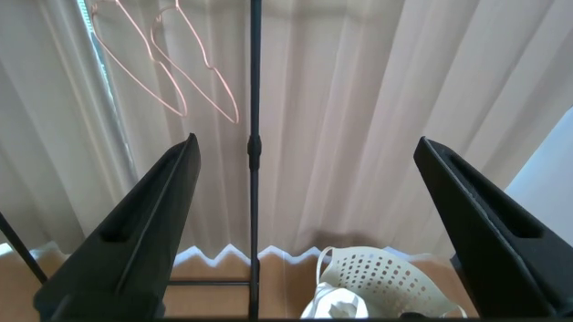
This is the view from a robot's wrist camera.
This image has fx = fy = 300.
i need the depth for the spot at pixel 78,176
100.0 centimetres
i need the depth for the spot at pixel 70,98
86.9 centimetres
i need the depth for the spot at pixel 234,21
71.6 centimetres
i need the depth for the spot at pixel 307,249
141.3 centimetres
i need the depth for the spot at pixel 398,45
76.4 centimetres
